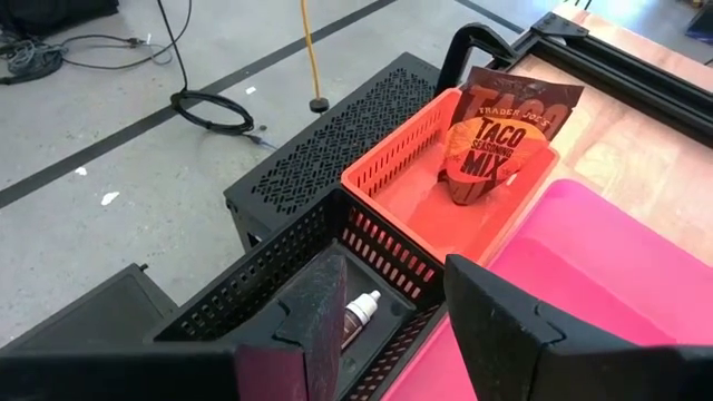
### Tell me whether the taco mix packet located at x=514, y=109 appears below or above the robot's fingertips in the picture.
In the picture, the taco mix packet located at x=514, y=109 is above the robot's fingertips.

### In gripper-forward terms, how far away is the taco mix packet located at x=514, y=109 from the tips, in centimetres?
Looks like 15.9 centimetres.

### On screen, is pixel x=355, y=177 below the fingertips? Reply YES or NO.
NO.

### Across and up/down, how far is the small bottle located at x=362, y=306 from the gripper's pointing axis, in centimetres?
Aligning the claw with the small bottle located at x=362, y=306 in gripper coordinates takes 0.8 centimetres left and 9.5 centimetres down.

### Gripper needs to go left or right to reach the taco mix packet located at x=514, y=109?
Easy: right.

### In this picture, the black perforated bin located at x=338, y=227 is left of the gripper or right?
Left, that's it.

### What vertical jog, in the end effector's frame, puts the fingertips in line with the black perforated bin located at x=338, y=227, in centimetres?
The gripper should go 5.6 centimetres down.

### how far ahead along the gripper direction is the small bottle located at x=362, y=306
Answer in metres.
0.112 metres.

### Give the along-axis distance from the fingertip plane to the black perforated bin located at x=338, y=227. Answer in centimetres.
Still 15.6 centimetres.

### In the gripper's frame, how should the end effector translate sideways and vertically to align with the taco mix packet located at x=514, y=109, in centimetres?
Move the gripper 9.6 centimetres right and 3.2 centimetres up.

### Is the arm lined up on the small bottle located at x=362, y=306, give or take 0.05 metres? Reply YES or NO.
NO

